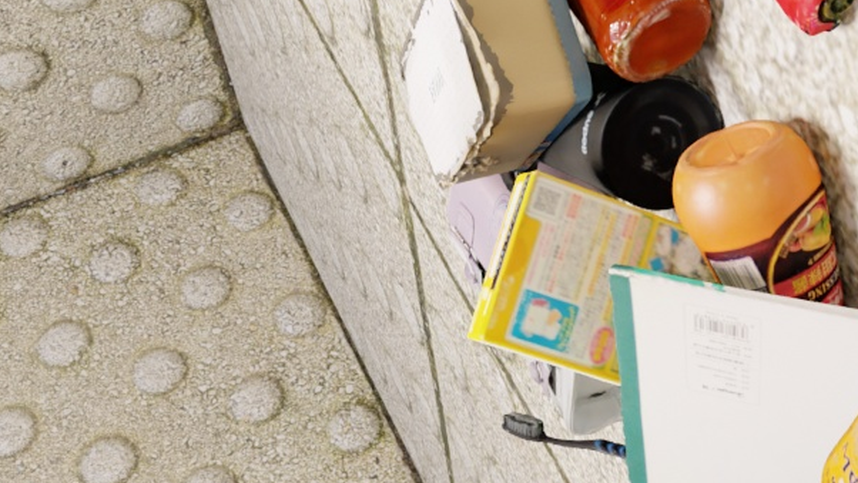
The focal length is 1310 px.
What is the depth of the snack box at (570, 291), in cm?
65.4
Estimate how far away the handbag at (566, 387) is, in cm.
91.0
